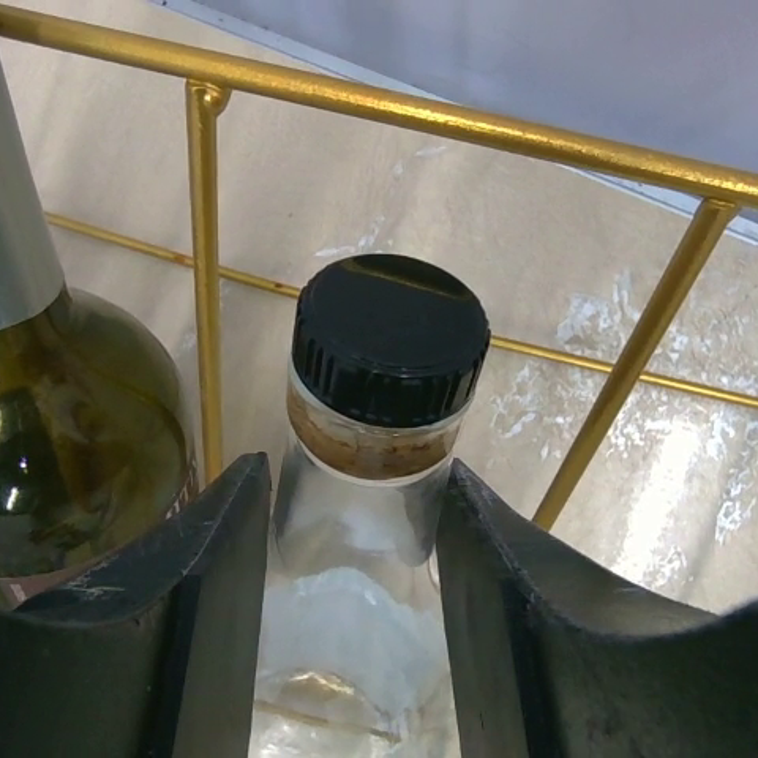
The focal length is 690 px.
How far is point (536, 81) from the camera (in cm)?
30.3
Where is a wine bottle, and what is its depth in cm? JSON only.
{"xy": [29, 461], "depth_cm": 14.6}
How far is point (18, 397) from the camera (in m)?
0.141
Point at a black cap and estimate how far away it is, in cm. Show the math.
Position in the image: (390, 338)
Opposite edges: (295, 317), (480, 363)
Size in pixels = √((480 − 295)² + (363 − 317)²) = 191 px
Actual size ≈ 2.6 cm
Distance = focal length × actual size / size in pixels = 690 × 2.6 / 191 = 9.4 cm
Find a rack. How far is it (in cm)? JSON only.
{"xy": [220, 75], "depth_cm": 10.9}
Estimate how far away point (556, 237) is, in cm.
30.7
